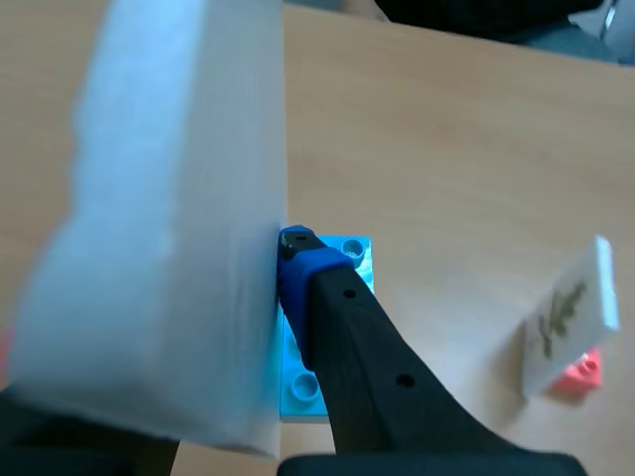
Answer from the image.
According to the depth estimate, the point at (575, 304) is twenty-four centimetres from the camera.
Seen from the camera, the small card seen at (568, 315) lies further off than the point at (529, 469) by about twenty centimetres.
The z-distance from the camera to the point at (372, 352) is seven centimetres.
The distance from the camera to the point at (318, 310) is ten centimetres.
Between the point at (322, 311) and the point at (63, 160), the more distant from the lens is the point at (63, 160).
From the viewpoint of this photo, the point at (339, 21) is fifty-four centimetres away.
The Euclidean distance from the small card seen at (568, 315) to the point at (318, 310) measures twenty centimetres.
